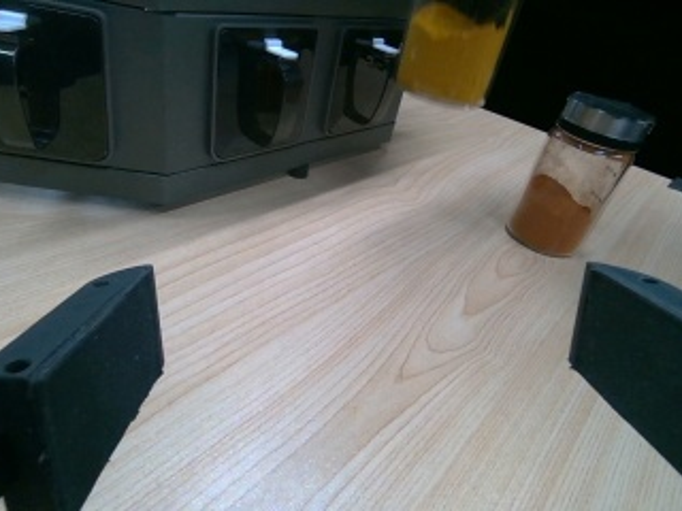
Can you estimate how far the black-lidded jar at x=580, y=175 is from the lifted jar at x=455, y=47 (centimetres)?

Around 13.4 cm, point to point.

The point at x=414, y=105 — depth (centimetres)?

Approximately 64.5 cm.

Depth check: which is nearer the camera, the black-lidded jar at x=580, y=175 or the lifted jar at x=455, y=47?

The lifted jar sits closer.

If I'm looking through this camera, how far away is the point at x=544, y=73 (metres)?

0.916 m.

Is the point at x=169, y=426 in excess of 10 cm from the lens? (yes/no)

Yes.

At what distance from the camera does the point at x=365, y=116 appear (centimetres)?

Close to 38.9 cm.

